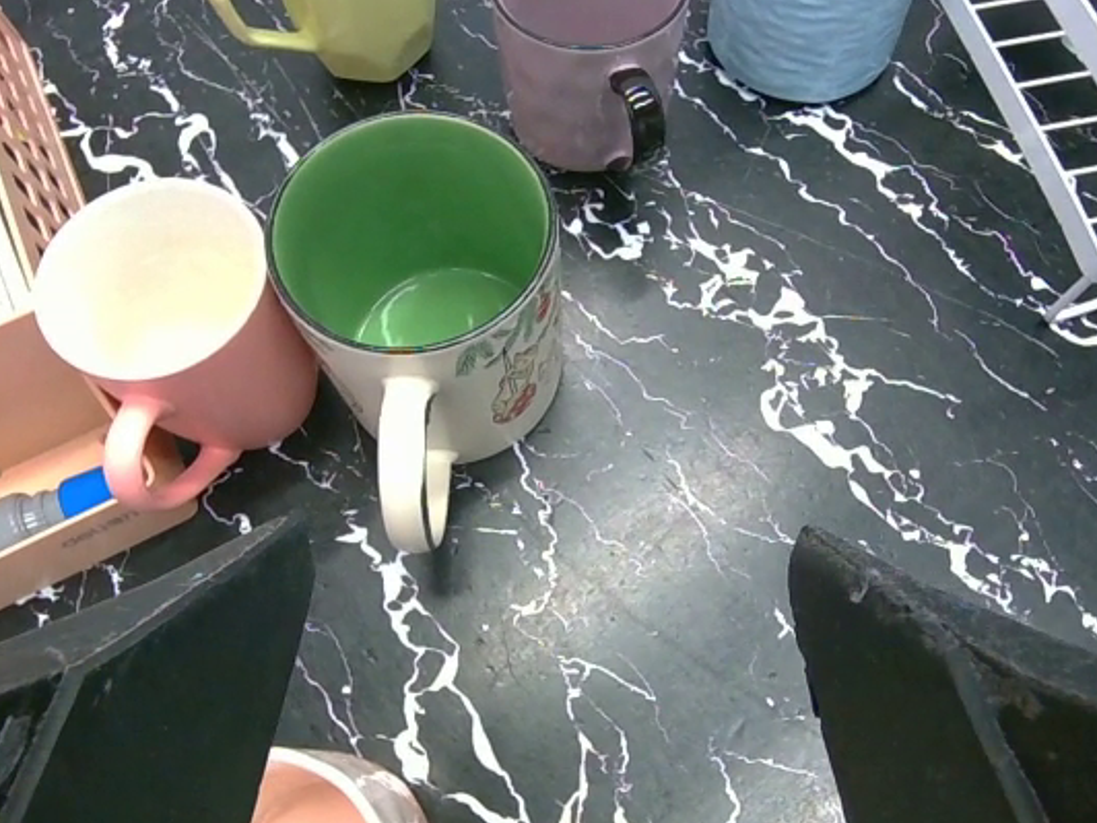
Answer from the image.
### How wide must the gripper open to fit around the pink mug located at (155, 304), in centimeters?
roughly 6.6 centimeters

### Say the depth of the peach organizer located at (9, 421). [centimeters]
roughly 33.6 centimeters

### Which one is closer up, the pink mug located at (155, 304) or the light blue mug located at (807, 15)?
the pink mug

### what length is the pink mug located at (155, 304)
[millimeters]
roughly 114 millimeters

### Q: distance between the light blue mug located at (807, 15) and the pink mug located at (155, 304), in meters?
roughly 0.320 meters

